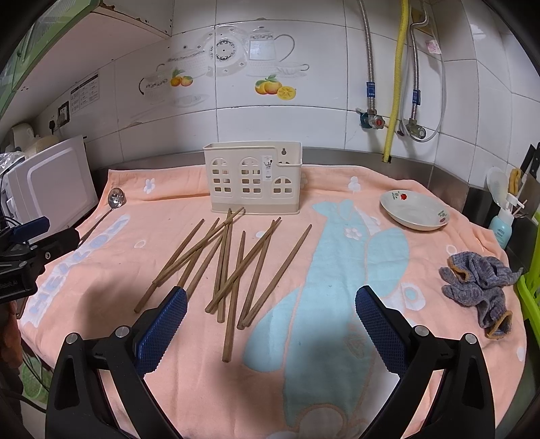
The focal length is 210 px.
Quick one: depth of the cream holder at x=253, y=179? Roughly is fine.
approximately 16 inches
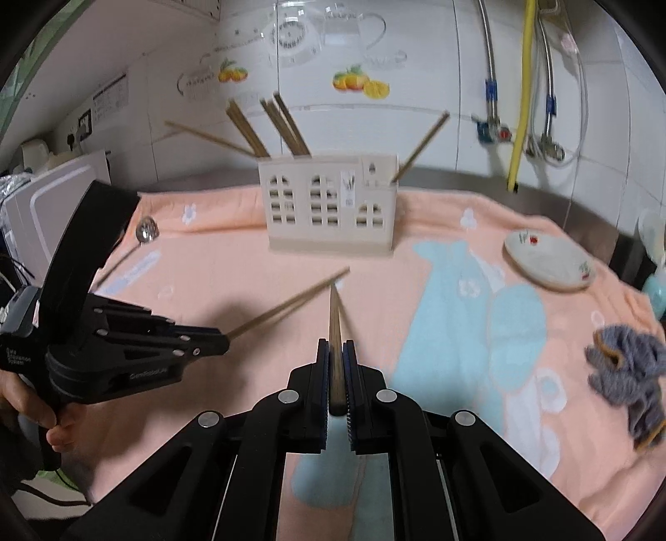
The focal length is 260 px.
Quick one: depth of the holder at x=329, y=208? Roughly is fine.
approximately 13 inches
